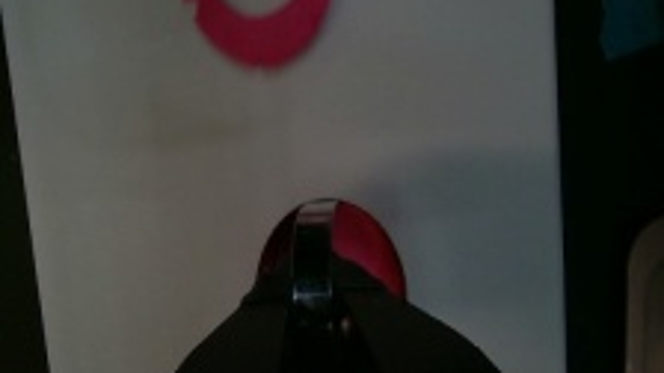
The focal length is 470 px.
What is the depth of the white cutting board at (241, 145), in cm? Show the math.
Actual size ~ 25.5 cm
Opposite edges: (22, 153), (556, 135)
Apparent size = sqrt((556 - 22)**2 + (153 - 135)**2) = 534 px
Depth = focal length * actual size / apparent size = 470 * 25.5 / 534 = 22.4 cm
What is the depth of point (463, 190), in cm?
20.2
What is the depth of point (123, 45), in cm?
22.6
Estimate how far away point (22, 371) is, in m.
0.255
